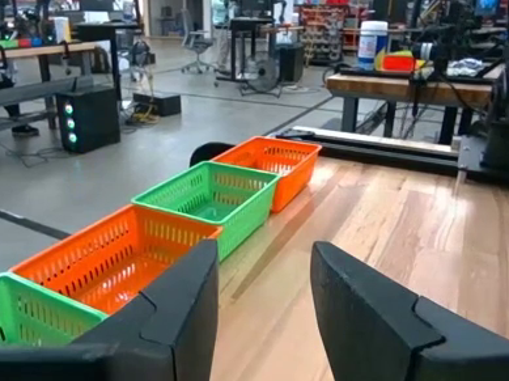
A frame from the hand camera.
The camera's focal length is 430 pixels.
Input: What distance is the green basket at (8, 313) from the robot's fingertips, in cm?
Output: approx 28.8 cm
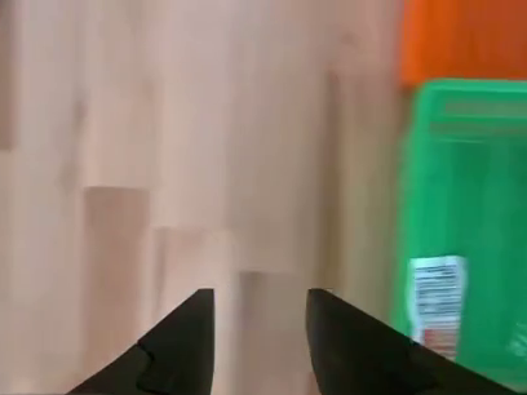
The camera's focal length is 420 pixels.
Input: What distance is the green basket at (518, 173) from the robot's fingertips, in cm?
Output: approx 18.5 cm
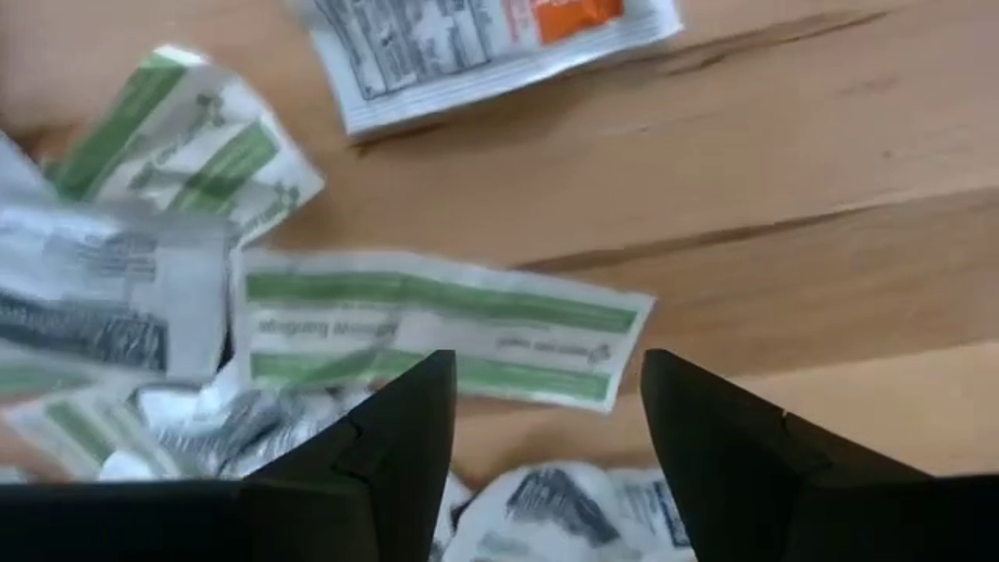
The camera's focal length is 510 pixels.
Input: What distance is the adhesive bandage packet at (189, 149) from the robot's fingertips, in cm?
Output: approx 8.1 cm
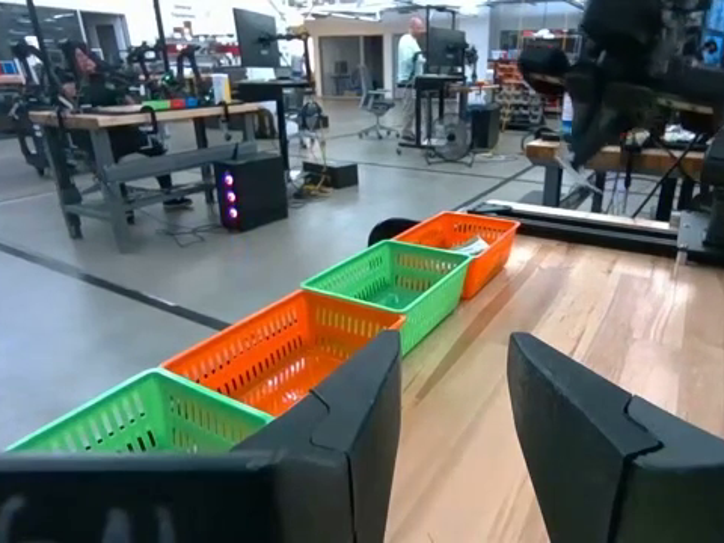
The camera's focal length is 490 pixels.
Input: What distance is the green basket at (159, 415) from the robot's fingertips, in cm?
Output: approx 28.9 cm
